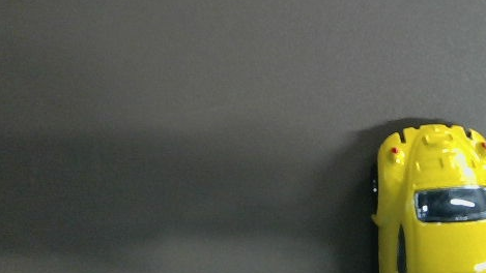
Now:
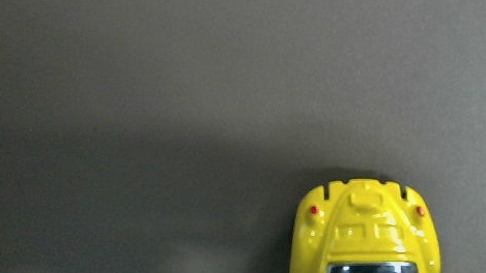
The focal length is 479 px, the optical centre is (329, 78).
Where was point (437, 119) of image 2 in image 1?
out of view
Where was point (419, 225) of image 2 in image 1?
[485, 158]
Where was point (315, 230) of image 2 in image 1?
[398, 166]
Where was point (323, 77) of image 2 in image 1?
[388, 39]
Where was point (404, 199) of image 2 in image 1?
[469, 137]
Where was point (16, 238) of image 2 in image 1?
[126, 203]
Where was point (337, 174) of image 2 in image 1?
[406, 124]
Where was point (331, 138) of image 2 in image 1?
[397, 93]
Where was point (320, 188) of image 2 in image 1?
[396, 134]
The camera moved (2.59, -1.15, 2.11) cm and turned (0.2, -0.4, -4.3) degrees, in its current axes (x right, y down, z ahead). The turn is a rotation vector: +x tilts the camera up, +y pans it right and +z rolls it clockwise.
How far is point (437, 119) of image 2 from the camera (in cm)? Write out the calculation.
Same point in image 1: out of view, so can't triangulate
Estimated depth ≈ 16.2 cm
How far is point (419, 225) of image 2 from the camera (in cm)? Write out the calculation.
Same point in image 1: (485, 158)
Lens distortion: small
Corrected for the turn = (485, 158) rotated by (-0.2, 0.4, 4.3) degrees = (482, 172)
Disparity in x = 482 − 419 = 63 px
Pixels from centre = 482 − 329 = 153 px
Depth = (focal length × move right − pixels from centre × move ahead) / disparity = (479 × 2.59 − 153 × 2.11) / 63 = (1240.61 − 322.83) / 63 = 917.78 / 63 = 14.6 cm
